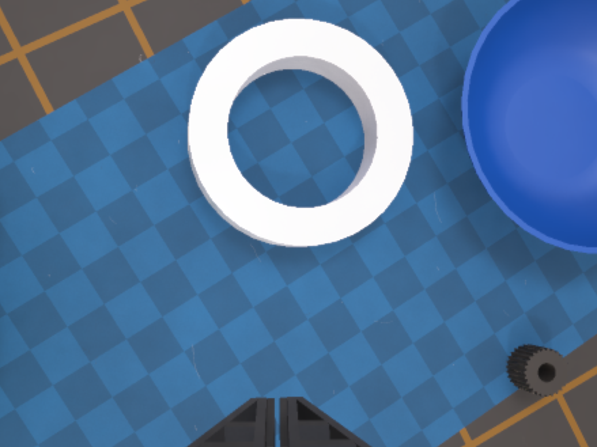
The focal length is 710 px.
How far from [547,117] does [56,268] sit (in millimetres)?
275

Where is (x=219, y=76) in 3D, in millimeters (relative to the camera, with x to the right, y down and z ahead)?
(-38, -71, 347)

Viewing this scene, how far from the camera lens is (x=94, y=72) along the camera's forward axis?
36.0cm

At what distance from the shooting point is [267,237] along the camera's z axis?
347 millimetres

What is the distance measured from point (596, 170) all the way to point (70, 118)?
0.286 meters

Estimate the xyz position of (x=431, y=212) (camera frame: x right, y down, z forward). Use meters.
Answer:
(0.072, -0.006, 0.388)

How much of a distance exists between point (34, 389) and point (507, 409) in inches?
9.82

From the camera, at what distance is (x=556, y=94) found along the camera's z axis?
401 millimetres

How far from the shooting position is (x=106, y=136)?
35.9 cm

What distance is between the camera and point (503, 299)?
0.393 m

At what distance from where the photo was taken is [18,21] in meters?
0.354

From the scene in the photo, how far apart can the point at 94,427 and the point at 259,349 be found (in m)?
0.090

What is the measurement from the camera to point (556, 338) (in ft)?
1.305

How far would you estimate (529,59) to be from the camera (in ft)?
1.304
